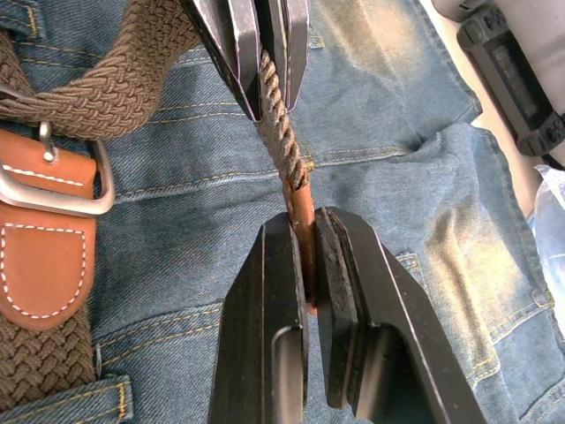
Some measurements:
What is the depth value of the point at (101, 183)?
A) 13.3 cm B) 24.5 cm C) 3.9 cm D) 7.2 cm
A

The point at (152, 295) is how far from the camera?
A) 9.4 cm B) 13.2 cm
B

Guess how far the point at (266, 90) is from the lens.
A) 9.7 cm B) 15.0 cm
A

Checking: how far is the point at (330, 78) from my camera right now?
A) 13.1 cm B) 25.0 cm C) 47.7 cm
B

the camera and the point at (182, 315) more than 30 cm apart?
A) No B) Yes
A

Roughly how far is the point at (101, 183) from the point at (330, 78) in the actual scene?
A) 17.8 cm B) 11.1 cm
A

